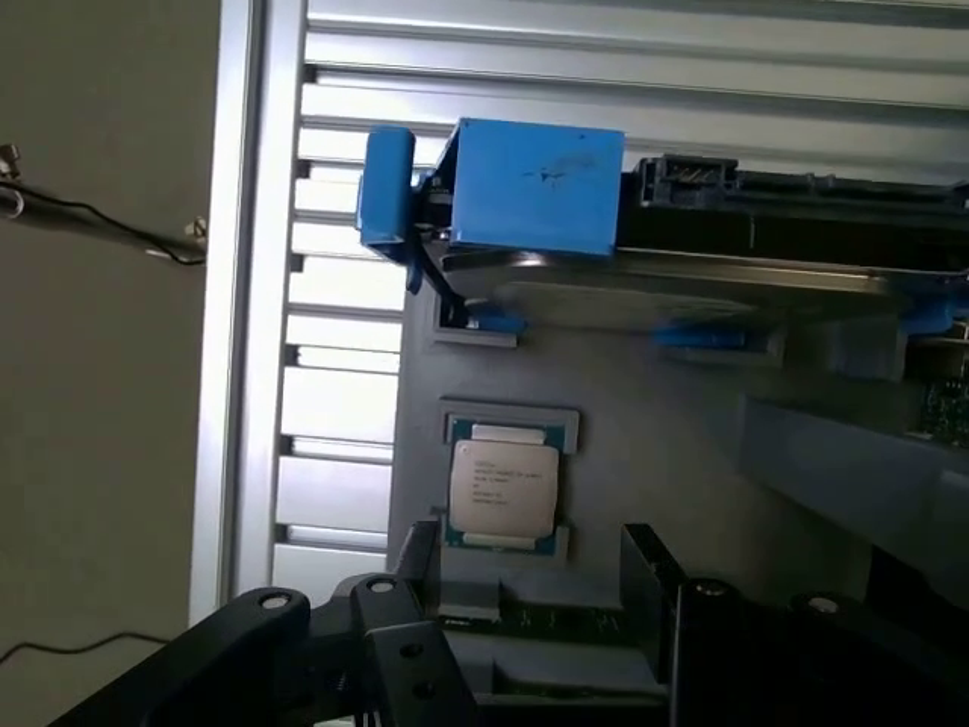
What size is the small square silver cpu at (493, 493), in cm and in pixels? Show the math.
Actual size ≈ 4.1 cm
Edge pixels: (449, 491), (557, 497)
Size in pixels = √((557 − 449)² + (497 − 491)²) = 108 px
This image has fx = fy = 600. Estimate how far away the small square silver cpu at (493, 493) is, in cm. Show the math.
Depth = focal length × actual size / size in pixels = 600 × 4.1 / 108 = 22.8 cm
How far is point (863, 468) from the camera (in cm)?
15.2
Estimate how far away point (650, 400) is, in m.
0.242
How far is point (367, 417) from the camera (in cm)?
25.3
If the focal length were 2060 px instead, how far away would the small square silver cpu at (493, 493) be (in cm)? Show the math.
Depth = focal length × actual size / size in pixels = 2060 × 4.1 / 108 = 78.2 cm
